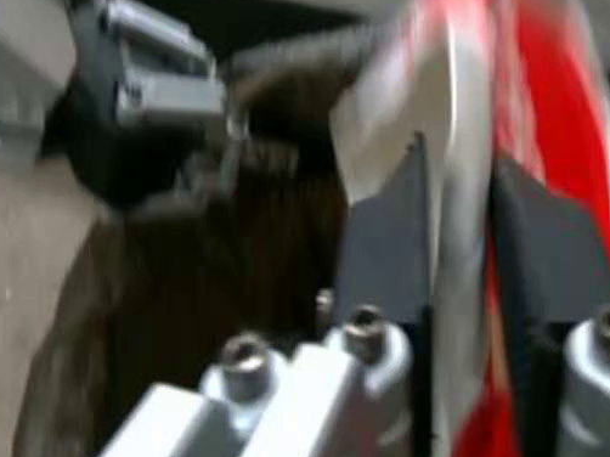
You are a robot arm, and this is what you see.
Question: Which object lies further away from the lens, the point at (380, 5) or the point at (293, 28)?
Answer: The point at (293, 28).

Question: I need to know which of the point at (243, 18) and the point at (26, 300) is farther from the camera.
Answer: The point at (26, 300).

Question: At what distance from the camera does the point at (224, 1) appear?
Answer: 62.7 cm.

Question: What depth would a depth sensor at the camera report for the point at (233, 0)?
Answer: 61.8 cm.

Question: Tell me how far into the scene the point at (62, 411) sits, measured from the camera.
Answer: 25.5 cm.

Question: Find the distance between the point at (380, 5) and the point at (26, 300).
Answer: 52.9 cm.

